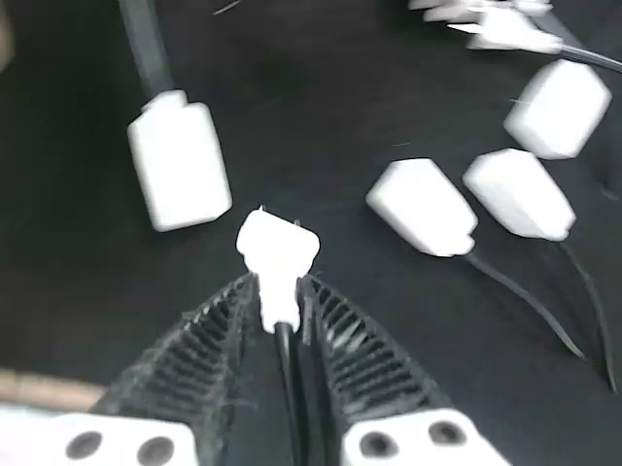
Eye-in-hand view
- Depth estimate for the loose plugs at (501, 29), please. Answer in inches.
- It's about 9.5 inches away.
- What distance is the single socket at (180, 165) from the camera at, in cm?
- About 19.1 centimetres from the camera.
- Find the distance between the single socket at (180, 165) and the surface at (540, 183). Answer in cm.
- approx 18.5 centimetres
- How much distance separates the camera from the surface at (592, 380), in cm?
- It's roughly 29.3 centimetres from the lens.
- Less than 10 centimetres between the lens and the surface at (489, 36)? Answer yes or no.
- No.
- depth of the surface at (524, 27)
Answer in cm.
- Roughly 24.5 centimetres.
